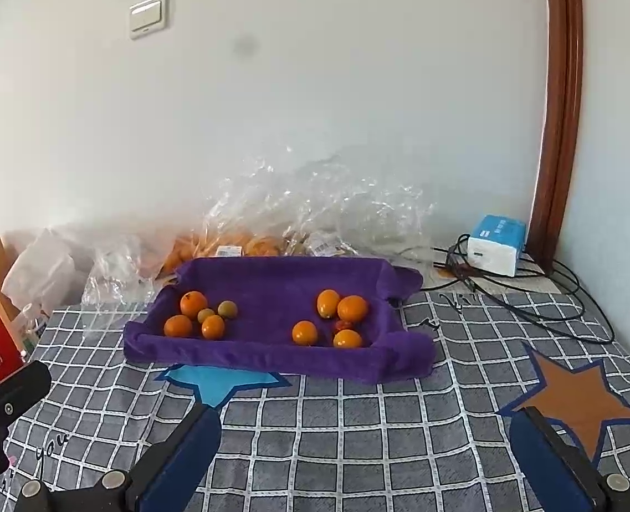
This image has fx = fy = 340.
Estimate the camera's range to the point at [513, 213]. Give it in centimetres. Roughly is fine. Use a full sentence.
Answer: The range from the camera to the point at [513, 213] is 65 centimetres.
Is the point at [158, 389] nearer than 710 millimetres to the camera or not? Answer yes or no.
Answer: yes
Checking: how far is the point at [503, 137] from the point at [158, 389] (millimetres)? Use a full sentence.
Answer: distance from the point at [503, 137] to the point at [158, 389] is roughly 726 millimetres
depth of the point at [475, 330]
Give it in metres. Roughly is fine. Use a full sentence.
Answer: The distance from the camera to the point at [475, 330] is 0.40 metres.
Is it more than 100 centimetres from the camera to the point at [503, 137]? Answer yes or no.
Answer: no
